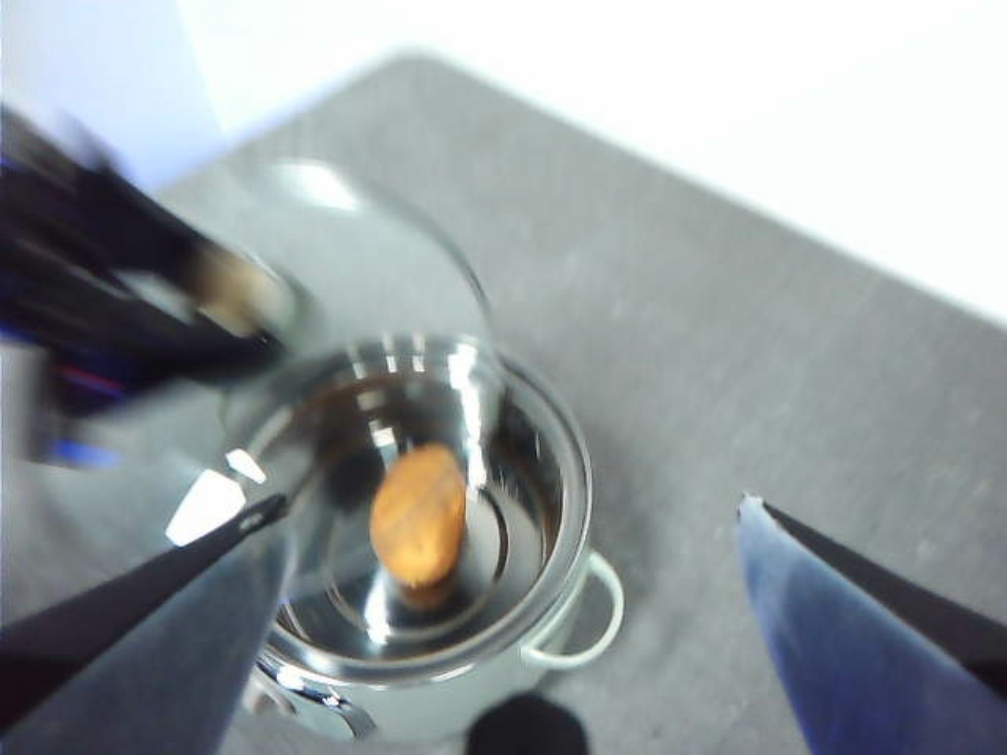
Roughly how long would you say the orange-brown potato seen at (x=420, y=513) is?
A. 161 mm
B. 92 mm
Answer: B
Can you estimate how wide the orange-brown potato seen at (x=420, y=513) actually is?
A. 60 mm
B. 13 mm
C. 28 mm
D. 131 mm
Answer: A
I want to know how far the orange-brown potato seen at (x=420, y=513) is from the camera.
A. 310 mm
B. 464 mm
Answer: B
how far the pot seen at (x=551, y=631) from the orange-brown potato seen at (x=420, y=513)
A. 116 mm
B. 243 mm
Answer: A
